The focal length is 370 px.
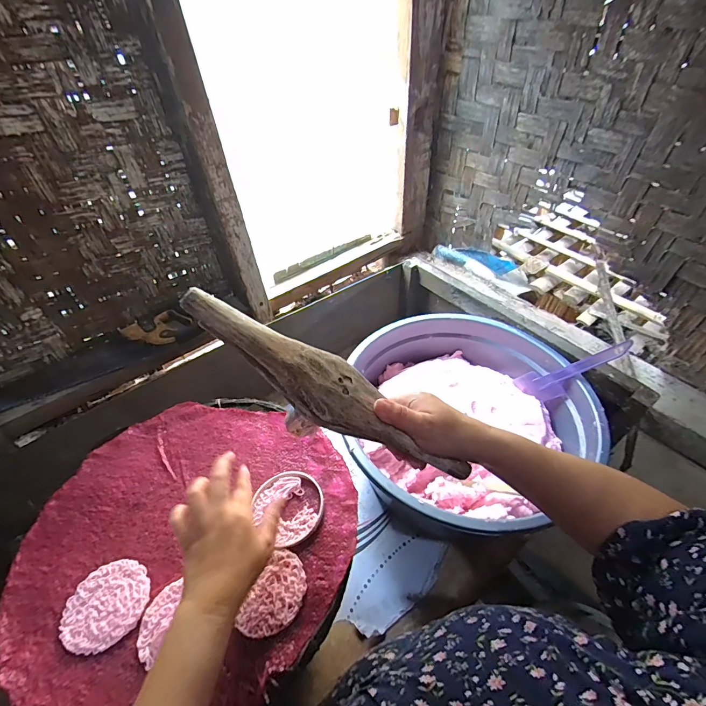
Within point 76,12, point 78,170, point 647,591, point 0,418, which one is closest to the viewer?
point 647,591

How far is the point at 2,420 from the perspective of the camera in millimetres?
627

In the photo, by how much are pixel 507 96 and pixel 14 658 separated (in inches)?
41.53

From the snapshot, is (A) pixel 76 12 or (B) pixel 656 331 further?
(B) pixel 656 331

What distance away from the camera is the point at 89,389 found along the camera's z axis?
67.8 centimetres

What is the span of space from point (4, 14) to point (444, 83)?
71.8cm

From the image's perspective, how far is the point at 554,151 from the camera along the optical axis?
0.696 meters

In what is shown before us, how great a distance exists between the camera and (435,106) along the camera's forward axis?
2.654ft

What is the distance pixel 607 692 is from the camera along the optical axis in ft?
0.692

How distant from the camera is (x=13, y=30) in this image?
1.499 ft

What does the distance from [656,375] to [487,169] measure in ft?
1.789

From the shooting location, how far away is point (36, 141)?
522 mm

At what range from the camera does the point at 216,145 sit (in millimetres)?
574

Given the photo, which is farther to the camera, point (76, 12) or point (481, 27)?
point (481, 27)

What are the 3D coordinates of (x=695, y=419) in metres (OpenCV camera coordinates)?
(0.587, 0.115, 0.629)

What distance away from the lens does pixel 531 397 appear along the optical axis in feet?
2.176

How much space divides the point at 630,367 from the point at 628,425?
159mm

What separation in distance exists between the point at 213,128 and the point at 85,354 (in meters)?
0.505

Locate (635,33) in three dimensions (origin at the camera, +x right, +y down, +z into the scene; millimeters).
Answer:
(405, -459, 527)

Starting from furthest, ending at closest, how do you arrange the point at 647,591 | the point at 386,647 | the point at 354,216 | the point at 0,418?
the point at 354,216 > the point at 0,418 > the point at 386,647 > the point at 647,591

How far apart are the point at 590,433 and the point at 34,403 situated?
0.919 meters

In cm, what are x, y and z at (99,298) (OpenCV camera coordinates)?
(-48.1, -10.3, 69.4)

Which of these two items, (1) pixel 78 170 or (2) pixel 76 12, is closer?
(2) pixel 76 12
